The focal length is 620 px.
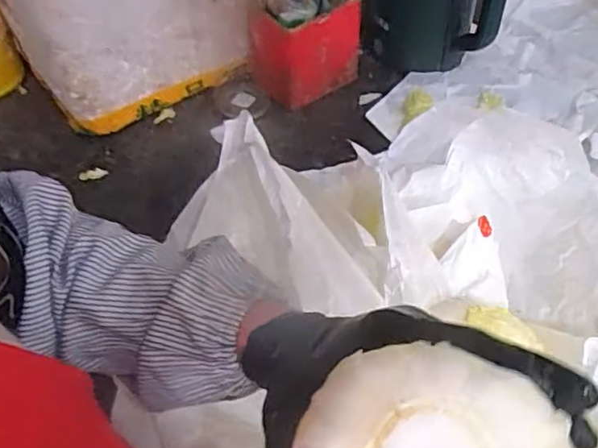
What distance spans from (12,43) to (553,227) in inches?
25.86

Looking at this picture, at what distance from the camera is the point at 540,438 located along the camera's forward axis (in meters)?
0.199

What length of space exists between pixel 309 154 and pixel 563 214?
0.310 m

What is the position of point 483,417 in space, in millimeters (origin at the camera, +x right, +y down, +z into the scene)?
(63, 66, 203)

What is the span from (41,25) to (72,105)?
0.099 m

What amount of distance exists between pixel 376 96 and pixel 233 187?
32.2 centimetres

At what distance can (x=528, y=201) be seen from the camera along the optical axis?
643mm

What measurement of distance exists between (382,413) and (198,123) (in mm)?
639

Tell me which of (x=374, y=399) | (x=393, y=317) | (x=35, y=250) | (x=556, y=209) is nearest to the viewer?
(x=374, y=399)

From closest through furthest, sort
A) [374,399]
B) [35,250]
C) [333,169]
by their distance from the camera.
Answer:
1. [374,399]
2. [35,250]
3. [333,169]

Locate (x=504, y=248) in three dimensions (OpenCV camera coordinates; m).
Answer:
(0.217, 0.026, 0.635)

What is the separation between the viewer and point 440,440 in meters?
0.202

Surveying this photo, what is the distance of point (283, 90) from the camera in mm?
812

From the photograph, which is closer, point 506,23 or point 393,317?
point 393,317

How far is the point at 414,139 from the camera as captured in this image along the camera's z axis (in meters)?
0.726

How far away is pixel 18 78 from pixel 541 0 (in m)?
0.757

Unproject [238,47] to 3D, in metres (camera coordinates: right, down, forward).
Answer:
(-0.070, -0.215, 0.797)

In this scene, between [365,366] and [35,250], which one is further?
[35,250]

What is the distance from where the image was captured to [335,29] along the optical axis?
0.773m

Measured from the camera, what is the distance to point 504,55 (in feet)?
2.919

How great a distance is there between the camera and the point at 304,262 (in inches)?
19.55

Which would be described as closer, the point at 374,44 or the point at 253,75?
the point at 253,75

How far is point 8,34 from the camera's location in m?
0.789
